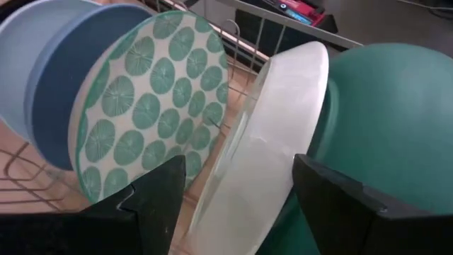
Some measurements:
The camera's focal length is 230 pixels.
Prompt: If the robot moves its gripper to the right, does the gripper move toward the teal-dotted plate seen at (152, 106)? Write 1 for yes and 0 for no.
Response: 0

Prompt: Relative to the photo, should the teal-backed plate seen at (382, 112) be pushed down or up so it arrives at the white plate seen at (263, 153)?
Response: Down

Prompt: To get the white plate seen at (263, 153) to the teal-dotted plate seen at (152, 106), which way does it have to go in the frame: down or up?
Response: Up

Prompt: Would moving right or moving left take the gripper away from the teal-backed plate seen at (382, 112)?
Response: Left

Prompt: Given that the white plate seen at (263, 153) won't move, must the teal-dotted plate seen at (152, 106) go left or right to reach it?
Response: Right

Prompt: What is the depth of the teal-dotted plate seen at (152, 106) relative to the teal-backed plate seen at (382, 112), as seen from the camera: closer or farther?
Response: Farther

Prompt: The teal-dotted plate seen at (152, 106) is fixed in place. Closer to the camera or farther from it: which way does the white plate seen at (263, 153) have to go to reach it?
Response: Farther

